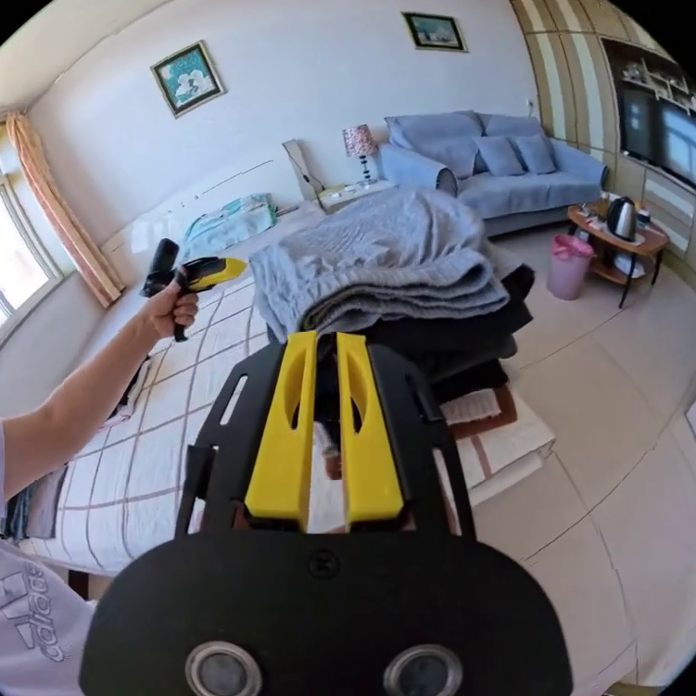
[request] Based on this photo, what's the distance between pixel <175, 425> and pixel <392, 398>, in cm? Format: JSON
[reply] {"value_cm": 64.7}
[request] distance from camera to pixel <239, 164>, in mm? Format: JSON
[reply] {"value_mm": 1711}
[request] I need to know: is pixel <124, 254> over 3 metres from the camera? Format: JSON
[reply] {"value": false}
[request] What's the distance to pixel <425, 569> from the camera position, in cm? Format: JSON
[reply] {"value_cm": 4.0}
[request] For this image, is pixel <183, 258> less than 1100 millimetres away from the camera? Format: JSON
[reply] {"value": false}
